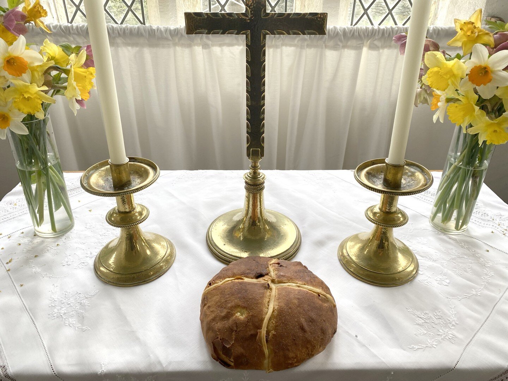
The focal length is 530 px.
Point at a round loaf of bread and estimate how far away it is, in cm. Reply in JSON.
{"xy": [266, 314], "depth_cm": 79.0}
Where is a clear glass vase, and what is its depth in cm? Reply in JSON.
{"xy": [41, 178], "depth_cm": 102.9}
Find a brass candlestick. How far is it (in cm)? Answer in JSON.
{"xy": [128, 216], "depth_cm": 93.9}
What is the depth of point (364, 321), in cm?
87.2
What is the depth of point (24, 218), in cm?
111.7
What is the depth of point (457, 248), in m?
1.037
